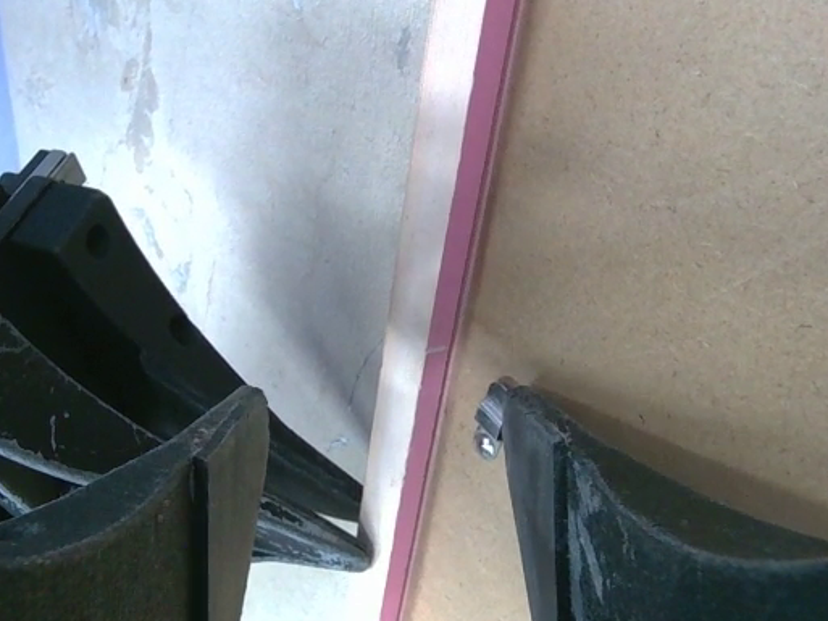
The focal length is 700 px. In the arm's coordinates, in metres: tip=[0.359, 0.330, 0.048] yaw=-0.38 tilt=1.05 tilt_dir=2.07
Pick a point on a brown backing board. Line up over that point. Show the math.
Brown backing board: pixel (772, 271)
Spot straight below the gripper: (486, 370)
Error right in the picture ≈ 0.061 m
Error up in the picture ≈ 0.035 m
Picture right, in the arm's axes = (cos(yaw), sin(yaw)) = (cos(-0.38), sin(-0.38)) = (0.929, -0.371)
Picture up, in the arm's axes = (-sin(yaw), cos(yaw)) = (0.371, 0.929)
Move = error right · picture right + error up · picture up = 0.061 · (0.929, -0.371) + 0.035 · (0.371, 0.929) = (0.070, 0.010) m
Goal = tip + move = (0.359, 0.330) + (0.070, 0.010) = (0.429, 0.340) m
Length of the move = √(0.070² + 0.010²) = 0.071 m
Lined up before the move (within 0.02 m)? 0.071 ≥ 0.02, so no
